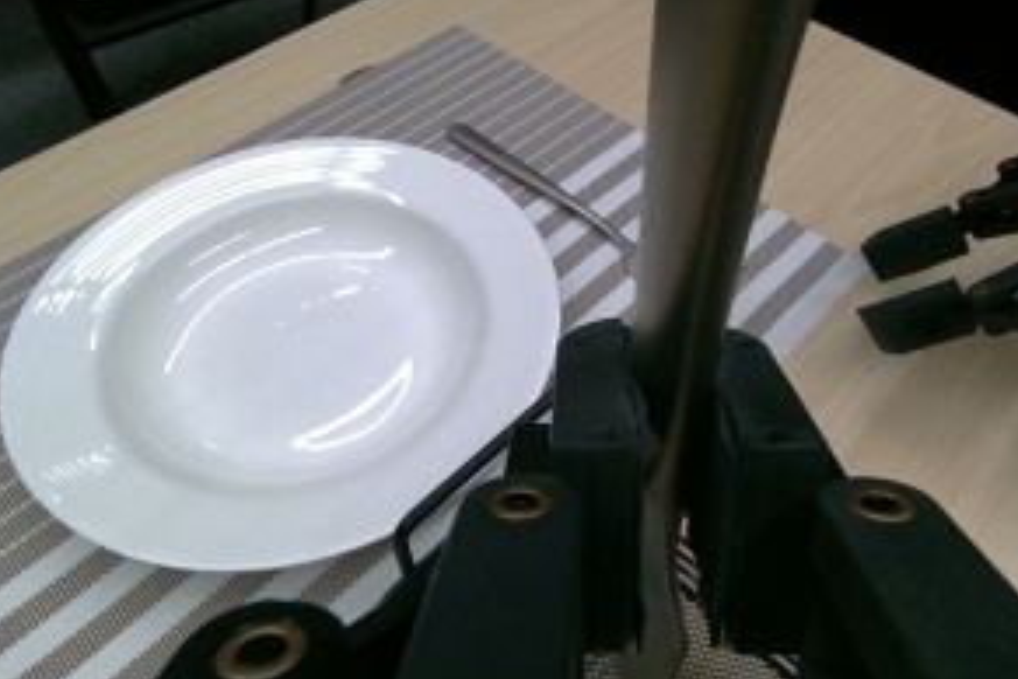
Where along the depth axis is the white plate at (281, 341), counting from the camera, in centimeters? approx. 32.6 cm
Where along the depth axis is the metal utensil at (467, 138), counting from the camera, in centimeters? approx. 41.6 cm
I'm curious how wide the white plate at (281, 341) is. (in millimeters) approx. 209 mm
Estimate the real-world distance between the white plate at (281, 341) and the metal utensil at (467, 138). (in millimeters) approx. 158 mm
